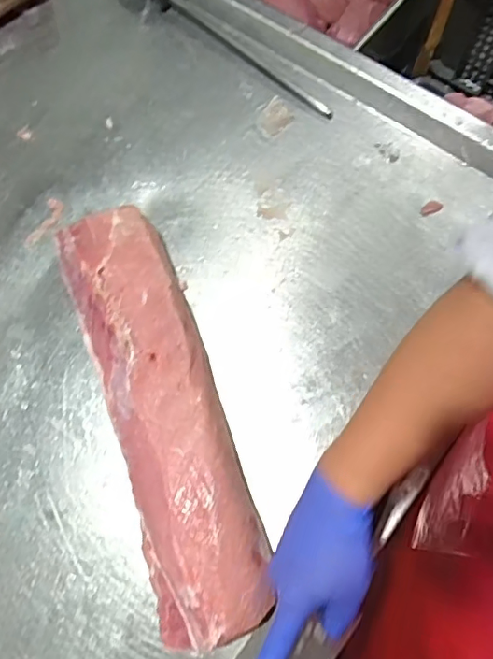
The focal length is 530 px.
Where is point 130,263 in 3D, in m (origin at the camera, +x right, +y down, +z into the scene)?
(-0.128, -0.074, 0.581)

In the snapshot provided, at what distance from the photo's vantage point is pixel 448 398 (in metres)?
0.370

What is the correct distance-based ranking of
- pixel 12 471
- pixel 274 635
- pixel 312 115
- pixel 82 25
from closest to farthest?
pixel 274 635 → pixel 12 471 → pixel 312 115 → pixel 82 25

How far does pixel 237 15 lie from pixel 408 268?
41.5cm

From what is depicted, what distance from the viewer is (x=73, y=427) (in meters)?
0.592

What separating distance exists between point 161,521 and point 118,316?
210 millimetres

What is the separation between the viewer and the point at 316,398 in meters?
0.574

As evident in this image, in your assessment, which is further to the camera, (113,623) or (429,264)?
(429,264)

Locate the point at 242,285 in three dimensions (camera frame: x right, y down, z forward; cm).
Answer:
(-0.5, -5.2, 61.7)

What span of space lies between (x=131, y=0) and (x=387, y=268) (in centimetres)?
53.3

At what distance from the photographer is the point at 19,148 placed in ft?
2.282

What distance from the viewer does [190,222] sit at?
0.652 meters

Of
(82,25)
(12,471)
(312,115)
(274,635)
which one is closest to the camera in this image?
(274,635)

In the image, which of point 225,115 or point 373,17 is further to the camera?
point 373,17

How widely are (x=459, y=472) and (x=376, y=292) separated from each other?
0.243 metres

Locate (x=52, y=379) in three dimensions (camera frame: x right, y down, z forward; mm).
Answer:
(-222, 56, 610)

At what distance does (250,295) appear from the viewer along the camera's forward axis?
0.611 m

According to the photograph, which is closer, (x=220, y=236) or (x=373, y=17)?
(x=220, y=236)

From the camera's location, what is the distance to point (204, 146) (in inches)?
26.56

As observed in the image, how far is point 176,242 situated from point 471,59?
767mm

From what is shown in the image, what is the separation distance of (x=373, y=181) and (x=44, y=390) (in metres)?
0.464

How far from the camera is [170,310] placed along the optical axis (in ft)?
1.864

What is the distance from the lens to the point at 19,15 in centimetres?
75.6
